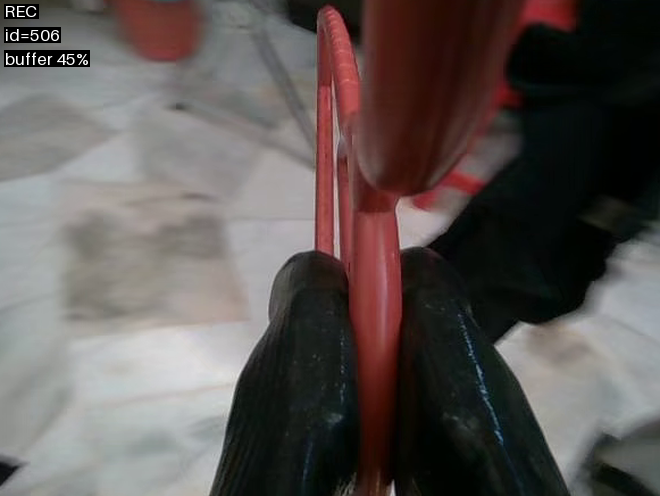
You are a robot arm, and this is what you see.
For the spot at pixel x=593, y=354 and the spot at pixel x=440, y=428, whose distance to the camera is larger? spot at pixel x=593, y=354
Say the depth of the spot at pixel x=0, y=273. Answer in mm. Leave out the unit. 879
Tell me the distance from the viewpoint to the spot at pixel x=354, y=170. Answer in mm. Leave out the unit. 72
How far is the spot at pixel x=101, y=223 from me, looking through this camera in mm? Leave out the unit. 942
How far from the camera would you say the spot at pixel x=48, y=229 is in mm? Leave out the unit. 930
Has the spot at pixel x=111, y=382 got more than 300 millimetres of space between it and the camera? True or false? True.
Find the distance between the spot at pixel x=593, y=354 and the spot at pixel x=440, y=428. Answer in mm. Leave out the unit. 959
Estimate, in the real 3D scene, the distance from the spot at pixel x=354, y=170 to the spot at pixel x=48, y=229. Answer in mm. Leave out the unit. 1034
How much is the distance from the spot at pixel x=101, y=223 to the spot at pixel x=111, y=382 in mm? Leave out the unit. 332
